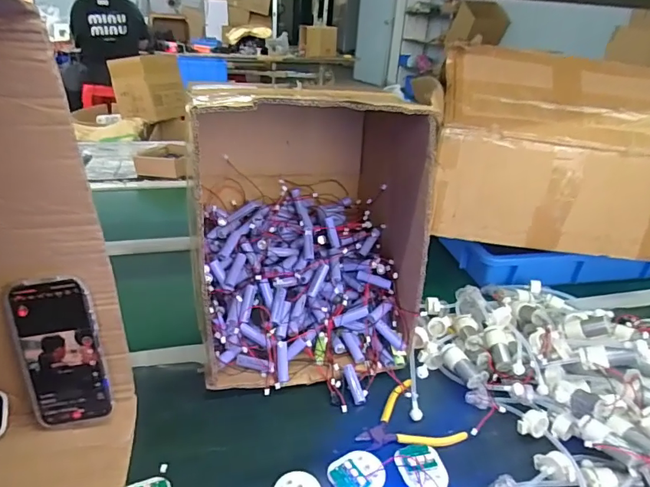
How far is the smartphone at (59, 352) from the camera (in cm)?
49.3
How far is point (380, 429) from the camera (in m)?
0.530
